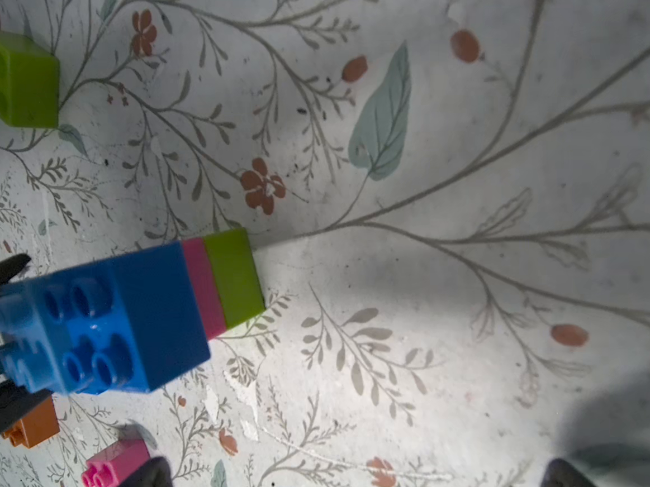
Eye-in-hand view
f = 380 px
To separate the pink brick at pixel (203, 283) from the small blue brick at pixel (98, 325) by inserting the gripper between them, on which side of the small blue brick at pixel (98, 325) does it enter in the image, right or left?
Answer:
Right.
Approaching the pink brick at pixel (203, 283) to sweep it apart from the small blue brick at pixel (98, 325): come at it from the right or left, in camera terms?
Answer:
Left.
